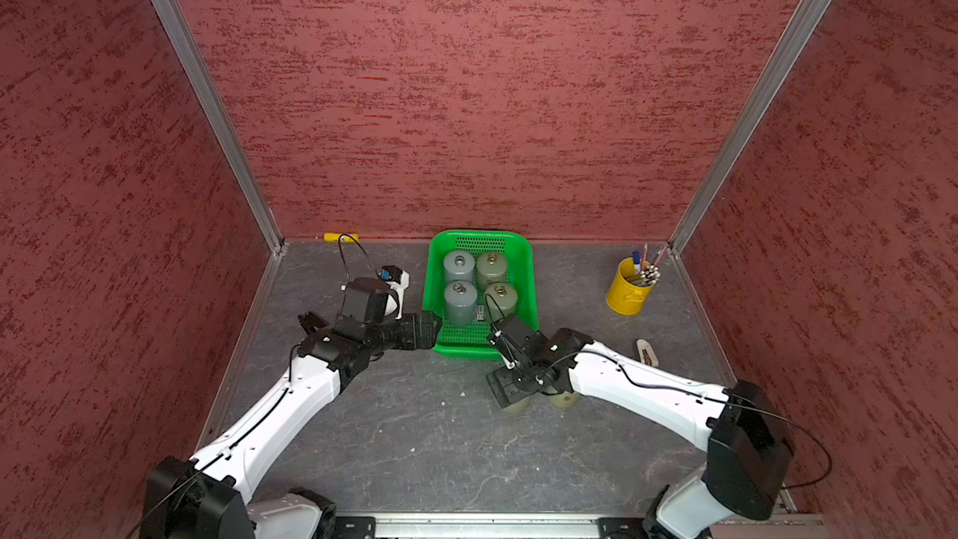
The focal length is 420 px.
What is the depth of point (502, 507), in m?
0.795
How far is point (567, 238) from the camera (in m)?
1.276
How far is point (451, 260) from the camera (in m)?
1.070
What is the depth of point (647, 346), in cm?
99.4
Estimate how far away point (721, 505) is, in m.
0.487
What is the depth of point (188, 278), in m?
0.879
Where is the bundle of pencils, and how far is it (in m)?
(645, 274), 0.941 m
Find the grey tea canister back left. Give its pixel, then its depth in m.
(458, 265), 1.059 m
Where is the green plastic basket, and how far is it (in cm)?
(516, 246), 111.1 cm
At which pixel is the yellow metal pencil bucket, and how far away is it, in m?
(624, 296), 1.018 m
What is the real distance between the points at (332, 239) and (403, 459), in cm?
68.4
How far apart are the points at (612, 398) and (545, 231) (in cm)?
75.9
